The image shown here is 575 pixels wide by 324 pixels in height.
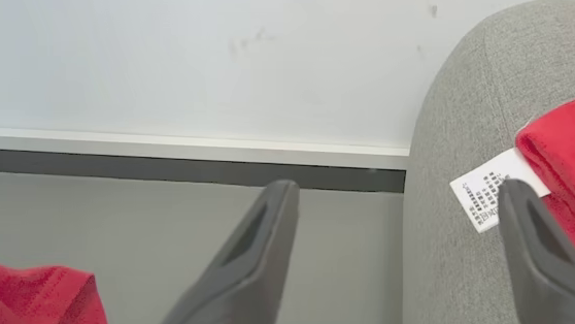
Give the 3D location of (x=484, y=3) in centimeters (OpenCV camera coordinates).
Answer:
(18.7, -15.5, 46.2)

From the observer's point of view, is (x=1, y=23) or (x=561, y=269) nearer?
(x=561, y=269)

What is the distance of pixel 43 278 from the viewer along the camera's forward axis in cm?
31.2

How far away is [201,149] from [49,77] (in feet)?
0.577

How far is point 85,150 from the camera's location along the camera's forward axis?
0.677 meters

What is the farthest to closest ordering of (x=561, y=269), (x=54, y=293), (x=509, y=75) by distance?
(x=54, y=293), (x=509, y=75), (x=561, y=269)

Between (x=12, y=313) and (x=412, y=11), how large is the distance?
39.5cm

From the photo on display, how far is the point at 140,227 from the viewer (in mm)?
647

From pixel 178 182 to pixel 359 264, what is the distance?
10.31 inches

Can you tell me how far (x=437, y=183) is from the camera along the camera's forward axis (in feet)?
0.922

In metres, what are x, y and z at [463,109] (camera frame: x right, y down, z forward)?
(0.103, -0.032, 0.288)

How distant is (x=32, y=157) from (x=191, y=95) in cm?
24.4

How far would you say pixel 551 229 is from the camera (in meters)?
0.084

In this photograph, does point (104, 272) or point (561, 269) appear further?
point (104, 272)

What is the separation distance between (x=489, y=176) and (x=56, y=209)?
0.611 meters

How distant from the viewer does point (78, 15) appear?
57.7 cm

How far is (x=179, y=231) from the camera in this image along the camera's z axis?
63.7 cm

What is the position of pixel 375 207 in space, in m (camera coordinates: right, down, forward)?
(0.109, 0.057, 0.625)

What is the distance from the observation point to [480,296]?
0.193 meters

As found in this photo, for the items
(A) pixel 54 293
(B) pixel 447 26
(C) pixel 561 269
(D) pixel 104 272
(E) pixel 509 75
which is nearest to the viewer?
(C) pixel 561 269

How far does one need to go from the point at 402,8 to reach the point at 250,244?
438mm

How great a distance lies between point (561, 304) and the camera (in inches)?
2.76

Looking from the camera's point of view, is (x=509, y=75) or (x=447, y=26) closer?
(x=509, y=75)
